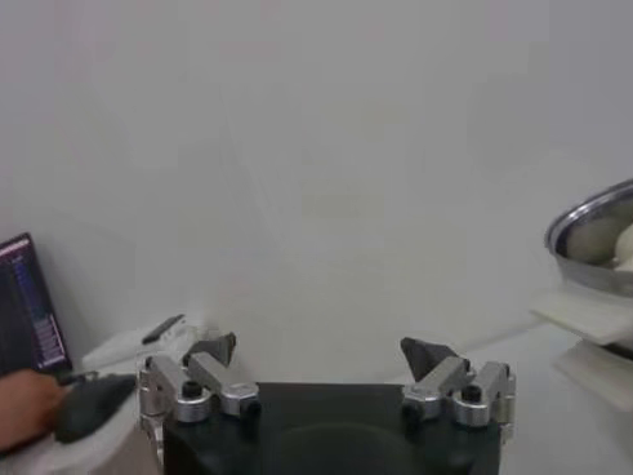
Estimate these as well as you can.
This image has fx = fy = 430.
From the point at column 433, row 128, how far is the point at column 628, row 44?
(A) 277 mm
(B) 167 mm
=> (A) 277 mm
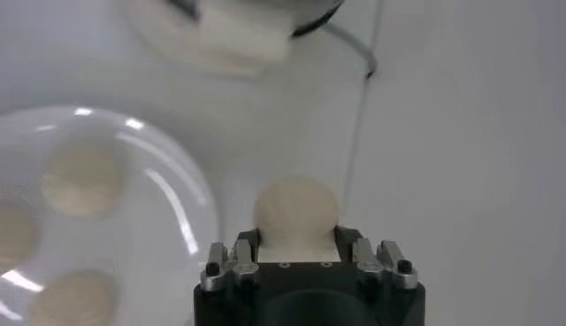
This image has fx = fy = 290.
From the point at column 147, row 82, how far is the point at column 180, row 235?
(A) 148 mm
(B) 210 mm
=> (B) 210 mm
